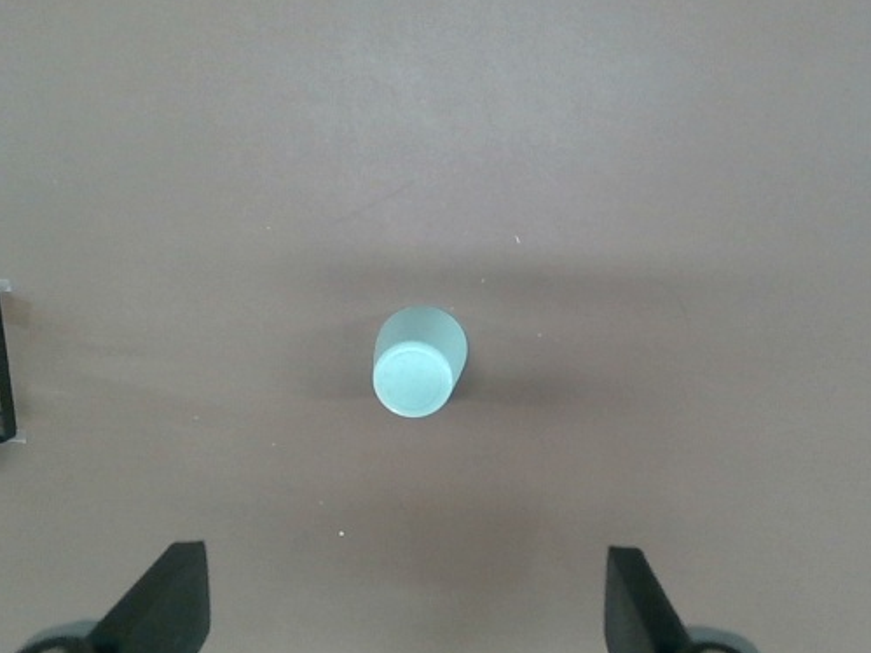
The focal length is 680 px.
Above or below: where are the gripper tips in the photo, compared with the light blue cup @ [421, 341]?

below

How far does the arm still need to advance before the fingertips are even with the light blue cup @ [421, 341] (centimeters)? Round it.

32 centimeters

